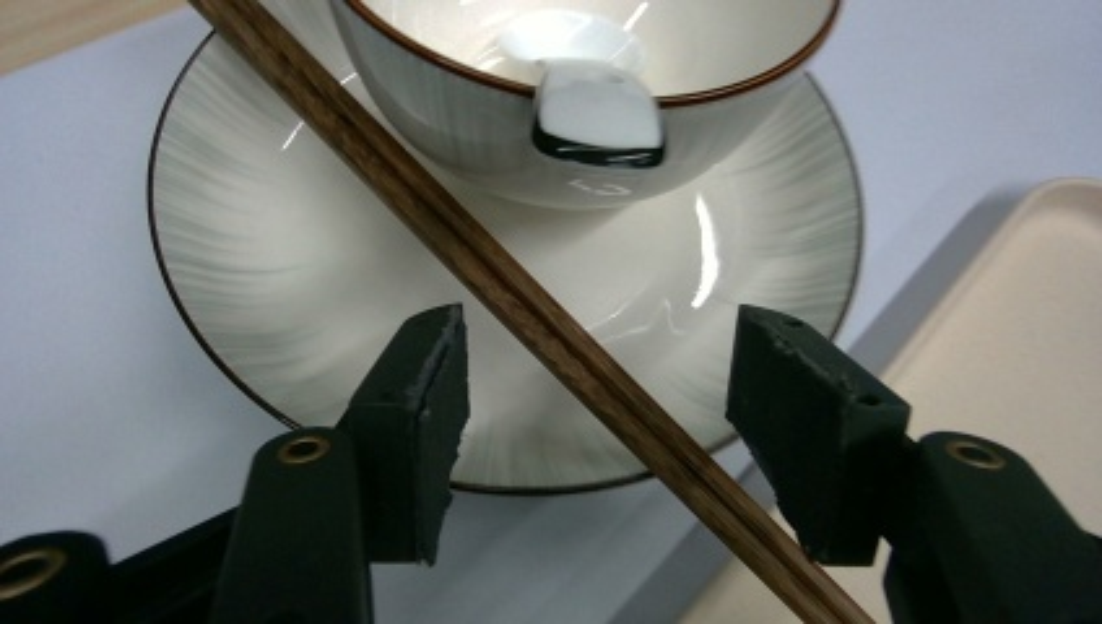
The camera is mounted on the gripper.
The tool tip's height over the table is 44 millimetres.
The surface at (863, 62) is 0 millimetres above the table.
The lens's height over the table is 149 millimetres.
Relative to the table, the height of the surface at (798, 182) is 23 millimetres.
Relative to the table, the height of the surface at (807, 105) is 29 millimetres.
